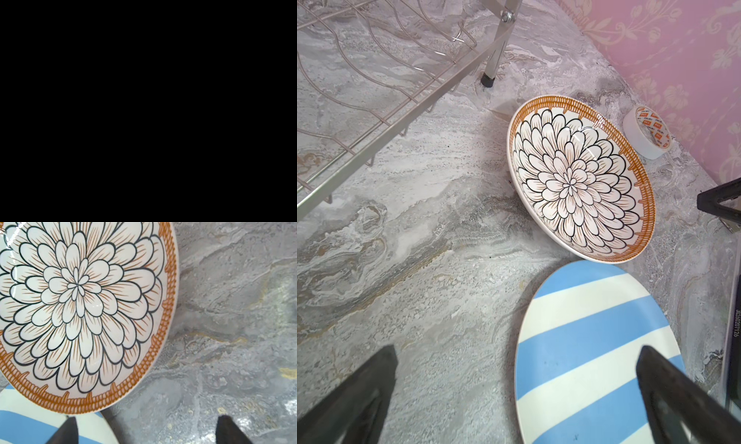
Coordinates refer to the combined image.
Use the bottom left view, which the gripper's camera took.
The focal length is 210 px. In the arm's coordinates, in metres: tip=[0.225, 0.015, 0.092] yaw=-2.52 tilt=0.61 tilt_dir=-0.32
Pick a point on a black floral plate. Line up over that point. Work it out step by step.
Black floral plate: pixel (78, 283)
Going straight down, the gripper lands at: (182, 377)
Error right in the picture ~ -0.106 m
Error up in the picture ~ 0.078 m
Picture right, in the arm's axes = (cos(yaw), sin(yaw)) = (cos(-2.52), sin(-2.52)) = (-0.813, -0.582)
Picture up, in the arm's axes = (-sin(yaw), cos(yaw)) = (0.582, -0.813)
Move = error right * picture right + error up * picture up = -0.106 * (-0.813, -0.582) + 0.078 * (0.582, -0.813) = (0.132, -0.002) m
New position = tip + move = (0.225, 0.015) + (0.132, -0.002) = (0.357, 0.013) m
Length of the move = sqrt(0.132**2 + (-0.002)**2) = 0.132 m
Already lined up (within 0.02 m)? 0.132 >= 0.02, so no
